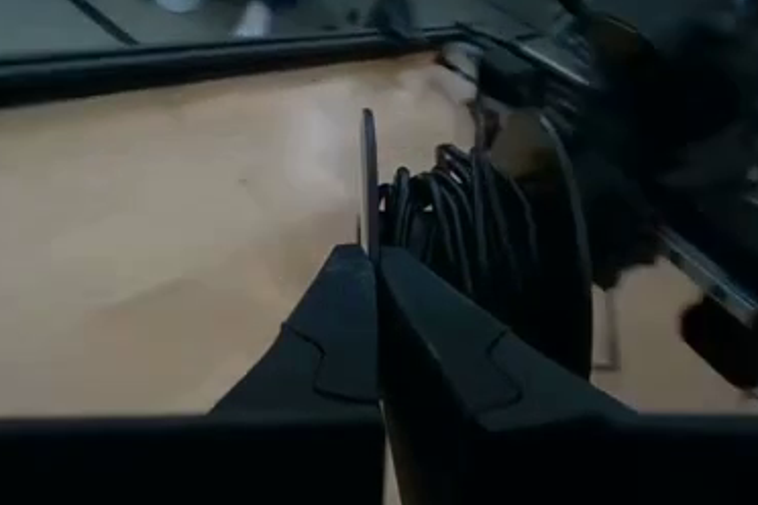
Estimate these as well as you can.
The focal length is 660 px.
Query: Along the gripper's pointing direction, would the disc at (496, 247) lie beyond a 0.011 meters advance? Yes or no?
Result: yes
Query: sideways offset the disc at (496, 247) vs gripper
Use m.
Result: It comes to 0.026 meters right.
